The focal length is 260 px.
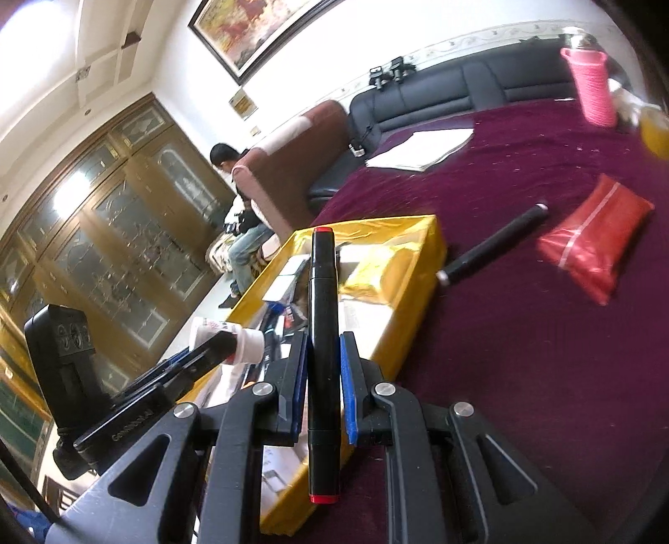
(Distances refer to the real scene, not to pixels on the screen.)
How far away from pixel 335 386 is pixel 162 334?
2992 millimetres

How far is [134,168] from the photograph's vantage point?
84.64 inches

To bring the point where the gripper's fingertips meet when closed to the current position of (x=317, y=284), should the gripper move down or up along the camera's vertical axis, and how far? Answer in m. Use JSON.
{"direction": "up", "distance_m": 0.032}

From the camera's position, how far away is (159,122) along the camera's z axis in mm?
2278

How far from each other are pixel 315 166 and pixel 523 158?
1.304m

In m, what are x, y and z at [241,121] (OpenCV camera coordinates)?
(-0.795, -1.517, 2.125)

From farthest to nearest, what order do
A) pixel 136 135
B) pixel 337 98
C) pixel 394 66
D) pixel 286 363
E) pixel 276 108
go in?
pixel 136 135 > pixel 276 108 > pixel 337 98 > pixel 394 66 > pixel 286 363

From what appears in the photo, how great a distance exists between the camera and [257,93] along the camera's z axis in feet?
5.840

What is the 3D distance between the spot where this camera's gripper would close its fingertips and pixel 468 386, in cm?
10.8

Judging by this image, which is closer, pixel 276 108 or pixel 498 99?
pixel 498 99

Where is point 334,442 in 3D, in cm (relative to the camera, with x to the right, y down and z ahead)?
(0.5, 7.0, 9.2)

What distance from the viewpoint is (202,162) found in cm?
271.0

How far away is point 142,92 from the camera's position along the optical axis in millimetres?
2038

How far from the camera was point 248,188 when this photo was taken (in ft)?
4.196

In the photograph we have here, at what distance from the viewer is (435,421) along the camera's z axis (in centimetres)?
6.6

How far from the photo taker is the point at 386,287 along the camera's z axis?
0.765 ft

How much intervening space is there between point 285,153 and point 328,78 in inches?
30.70

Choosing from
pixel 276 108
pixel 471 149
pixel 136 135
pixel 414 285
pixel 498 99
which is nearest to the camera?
pixel 414 285

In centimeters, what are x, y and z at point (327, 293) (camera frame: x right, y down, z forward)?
(0.3, 0.9, 12.9)

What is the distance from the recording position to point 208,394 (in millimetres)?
280

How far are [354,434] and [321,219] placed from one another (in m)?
0.420

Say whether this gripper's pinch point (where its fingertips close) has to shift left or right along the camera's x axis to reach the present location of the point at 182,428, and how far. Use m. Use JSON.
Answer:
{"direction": "left", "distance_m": 0.041}

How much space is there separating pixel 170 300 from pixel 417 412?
3.001 m

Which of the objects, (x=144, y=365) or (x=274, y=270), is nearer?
(x=274, y=270)

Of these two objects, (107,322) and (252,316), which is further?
(107,322)

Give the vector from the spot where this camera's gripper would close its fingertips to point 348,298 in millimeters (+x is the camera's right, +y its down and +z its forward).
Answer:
(25, -14, 132)

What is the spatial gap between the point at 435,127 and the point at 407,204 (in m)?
0.314
